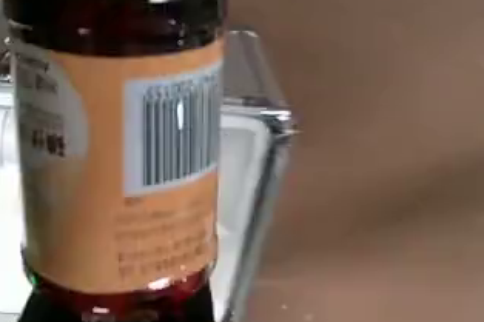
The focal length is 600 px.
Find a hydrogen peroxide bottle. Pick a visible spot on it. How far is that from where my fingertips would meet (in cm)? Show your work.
Where the fingertips would meet: pixel (126, 301), depth ≈ 15.6 cm
Hydrogen peroxide bottle: pixel (116, 51), depth ≈ 10.1 cm
Forward = object depth - fingertip depth = 10.1 - 15.6 = -5.5 cm
Right of the fingertips ≈ 0.1 cm
Down from the fingertips ≈ -6.0 cm
Straight-line distance = sqrt(forward^2 + right^2 + down^2) = sqrt((-5.5)^2 + 0.1^2 + (-6.0)^2) = 8.1 cm
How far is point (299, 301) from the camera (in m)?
0.499
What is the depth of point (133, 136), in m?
0.107
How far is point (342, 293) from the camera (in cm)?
49.5
